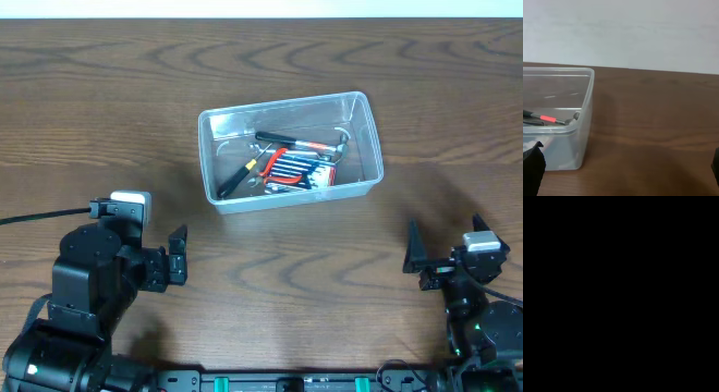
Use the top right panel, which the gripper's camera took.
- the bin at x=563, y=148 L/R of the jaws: left
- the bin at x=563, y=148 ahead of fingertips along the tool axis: 11.4 cm
